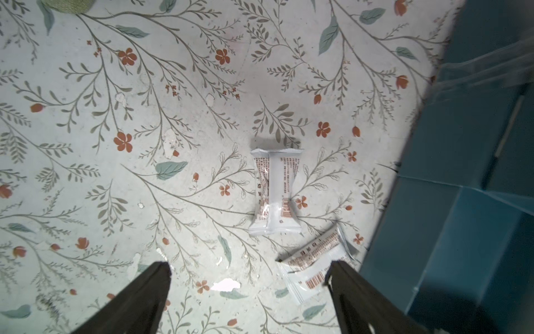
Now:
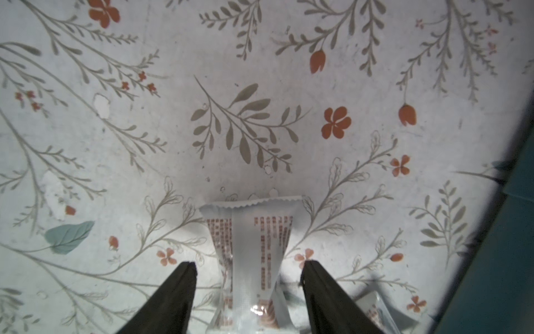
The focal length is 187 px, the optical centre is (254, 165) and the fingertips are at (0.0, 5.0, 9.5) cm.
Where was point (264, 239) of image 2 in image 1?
[285, 168]
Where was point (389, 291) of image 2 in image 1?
[344, 228]
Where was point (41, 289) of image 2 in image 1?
[141, 202]
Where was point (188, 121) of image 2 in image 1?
[252, 116]
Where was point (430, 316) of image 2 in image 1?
[365, 248]
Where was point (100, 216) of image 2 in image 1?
[192, 159]
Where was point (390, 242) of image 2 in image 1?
[345, 198]
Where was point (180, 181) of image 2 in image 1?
[242, 146]
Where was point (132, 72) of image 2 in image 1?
[229, 87]
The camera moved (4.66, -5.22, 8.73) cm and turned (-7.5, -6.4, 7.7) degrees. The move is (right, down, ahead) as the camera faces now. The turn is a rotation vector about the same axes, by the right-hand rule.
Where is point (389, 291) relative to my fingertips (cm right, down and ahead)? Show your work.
Same point in image 1: (344, 228)
Lens distortion: small
Without the rotation = (344, 228) rotated by (7.5, 6.4, -7.7) degrees = (374, 191)
Shift in y = 191 − 291 = -100 px
Pixels from centre = 191 − 165 = 26 px
Depth = (focal length × move down − pixels from centre × move ahead) / shift = (187 × (-5.22) − 26 × 8.73) / (-100) = (-976.14 − 226.98) / (-100) = -1203.12 / (-100) = 12.0 cm
Right of the camera ≈ 8.7 cm
Down from the camera ≈ 7.6 cm
From the fingertips = (right, down, depth) − fingertips = (8.7, 7.6, 12.0) − (0.0, 5.0, 9.5) = (8.7, 2.6, 2.5) cm
Would the fingertips close on that exact spot? no
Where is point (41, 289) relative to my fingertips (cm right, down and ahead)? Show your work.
Same point in image 1: (141, 202)
Lens distortion: small
Without the rotation = (141, 202) rotated by (7.5, 6.4, -7.7) degrees = (174, 188)
Shift in x = 174 − 41 = 133 px
Pixels from centre = 174 − 254 = -80 px
Depth = (focal length × move right − pixels from centre × move ahead) / shift = (187 × 4.66 − (-80) × 8.73) / 133 = (871.42 − (-698.4)) / 133 = 1569.82 / 133 = 11.8 cm
Right of the camera ≈ -13.5 cm
Down from the camera ≈ 7.4 cm
From the fingertips = (right, down, depth) − fingertips = (-13.5, 7.4, 11.8) − (0.0, 5.0, 9.5) = (-13.5, 2.4, 2.3) cm
Would the fingertips close on that exact spot? no
